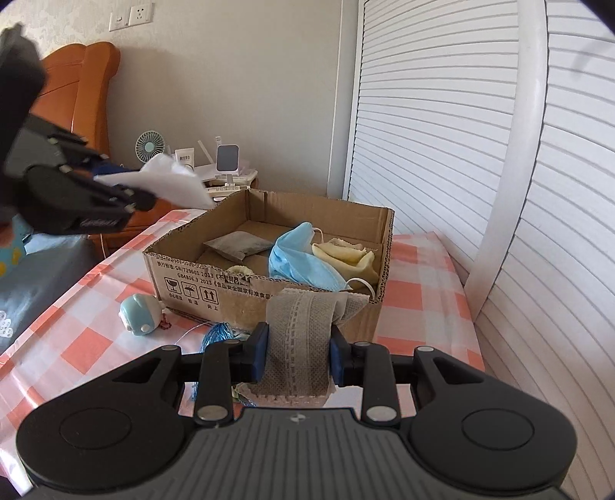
- point x=332, y=335 depth (from camera): 12 cm.
- viewer distance to point x=186, y=98: 83 cm.
- estimated depth of point x=424, y=396: 7 cm.
- camera-to-point x=120, y=295 distance: 34 cm.
- point x=408, y=221 range from camera: 64 cm.
- z offset point x=149, y=215 from point x=238, y=278: 43 cm.
- d(point x=120, y=295, point x=149, y=215): 42 cm.
- point x=408, y=221 / point x=238, y=278 distance: 51 cm.
